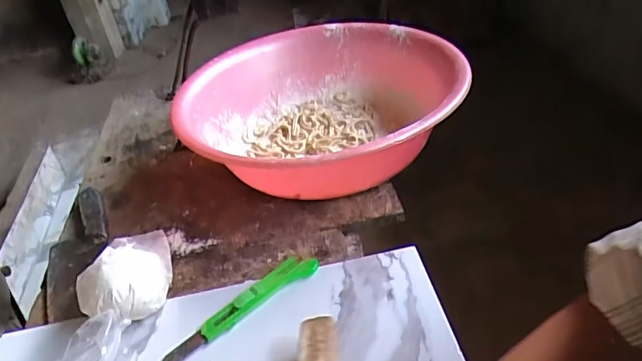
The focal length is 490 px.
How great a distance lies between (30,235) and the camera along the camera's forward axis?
1923 millimetres

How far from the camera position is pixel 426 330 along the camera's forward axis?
47.7 cm

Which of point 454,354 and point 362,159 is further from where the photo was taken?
point 362,159

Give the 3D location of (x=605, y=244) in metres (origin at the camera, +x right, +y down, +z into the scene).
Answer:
(0.204, 0.045, 0.351)

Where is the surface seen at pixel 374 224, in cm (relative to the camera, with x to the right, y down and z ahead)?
(7.0, 5.8, 63.9)

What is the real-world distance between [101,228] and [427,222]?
3.983ft

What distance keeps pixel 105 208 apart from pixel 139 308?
0.266 metres

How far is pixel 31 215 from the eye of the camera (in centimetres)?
196.5

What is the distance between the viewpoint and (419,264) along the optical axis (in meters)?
0.544

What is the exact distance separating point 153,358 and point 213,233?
186 mm

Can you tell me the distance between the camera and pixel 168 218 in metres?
0.674

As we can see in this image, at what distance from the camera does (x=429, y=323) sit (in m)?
0.483

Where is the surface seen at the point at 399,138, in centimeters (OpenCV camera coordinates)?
(8.9, -4.7, 55.8)

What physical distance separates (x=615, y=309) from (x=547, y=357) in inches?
2.15

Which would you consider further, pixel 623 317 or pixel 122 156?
pixel 122 156

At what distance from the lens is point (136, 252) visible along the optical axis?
1.789 feet

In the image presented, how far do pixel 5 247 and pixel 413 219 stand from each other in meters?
1.439

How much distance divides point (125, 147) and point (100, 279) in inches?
16.34

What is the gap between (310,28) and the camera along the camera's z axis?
2.795ft

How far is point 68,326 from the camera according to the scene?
0.523 m

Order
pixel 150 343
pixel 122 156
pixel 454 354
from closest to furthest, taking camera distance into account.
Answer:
pixel 454 354 < pixel 150 343 < pixel 122 156

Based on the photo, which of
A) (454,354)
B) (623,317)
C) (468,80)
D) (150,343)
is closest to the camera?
(623,317)

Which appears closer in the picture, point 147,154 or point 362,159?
point 362,159
